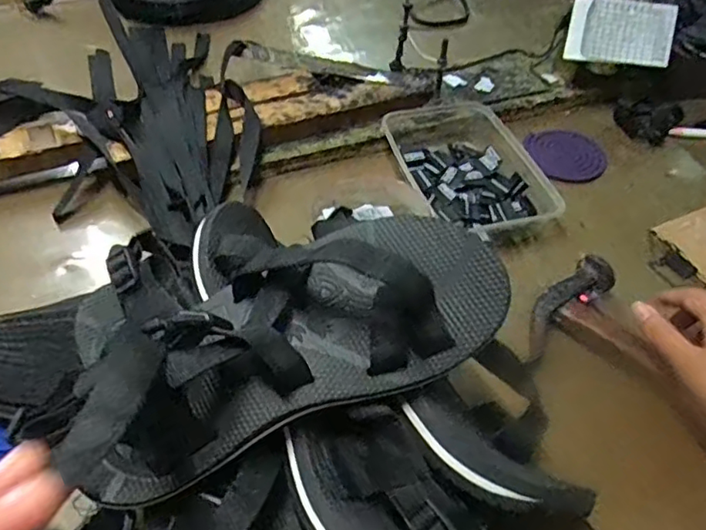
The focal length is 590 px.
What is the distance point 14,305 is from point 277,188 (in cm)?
23.7

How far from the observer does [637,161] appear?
631 millimetres

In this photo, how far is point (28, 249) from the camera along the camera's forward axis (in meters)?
0.483

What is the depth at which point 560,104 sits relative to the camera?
0.681 metres

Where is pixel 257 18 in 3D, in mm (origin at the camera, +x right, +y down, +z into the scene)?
(-127, -329, 790)

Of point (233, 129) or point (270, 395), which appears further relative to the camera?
point (233, 129)

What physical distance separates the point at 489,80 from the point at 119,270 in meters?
0.485

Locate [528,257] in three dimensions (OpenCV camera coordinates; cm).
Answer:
(15.1, -0.6, 50.9)

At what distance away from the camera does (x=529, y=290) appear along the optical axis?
50.2 cm

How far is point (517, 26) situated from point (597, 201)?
357mm

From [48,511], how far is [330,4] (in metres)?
0.786

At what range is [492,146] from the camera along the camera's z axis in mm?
587

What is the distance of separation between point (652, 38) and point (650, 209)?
0.199 meters

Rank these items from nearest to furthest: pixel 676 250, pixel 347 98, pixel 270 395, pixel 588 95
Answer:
pixel 270 395, pixel 676 250, pixel 347 98, pixel 588 95

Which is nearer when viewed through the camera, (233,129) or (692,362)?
(692,362)

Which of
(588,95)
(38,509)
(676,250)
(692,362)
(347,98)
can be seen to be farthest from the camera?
(588,95)

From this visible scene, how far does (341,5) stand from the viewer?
2.633 feet

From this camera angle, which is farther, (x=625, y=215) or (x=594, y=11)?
(x=594, y=11)

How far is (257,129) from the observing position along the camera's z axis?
1.785 feet

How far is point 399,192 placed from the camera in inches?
20.39

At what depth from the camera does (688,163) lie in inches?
24.87

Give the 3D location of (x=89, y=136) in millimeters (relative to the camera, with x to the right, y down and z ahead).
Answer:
(-226, -110, 508)

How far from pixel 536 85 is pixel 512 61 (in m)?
0.056
